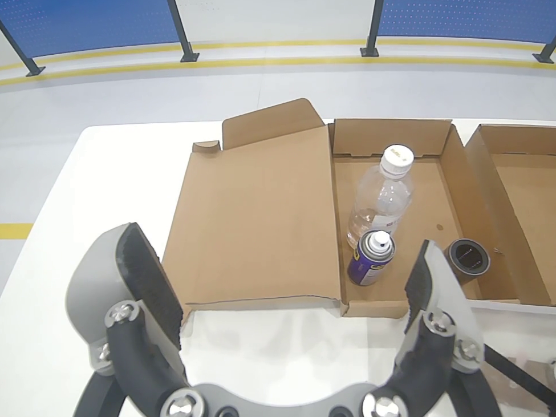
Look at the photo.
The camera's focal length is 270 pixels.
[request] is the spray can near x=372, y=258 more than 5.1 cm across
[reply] no
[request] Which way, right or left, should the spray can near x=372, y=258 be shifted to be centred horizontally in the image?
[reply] left
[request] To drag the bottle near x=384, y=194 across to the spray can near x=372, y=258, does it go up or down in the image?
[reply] down
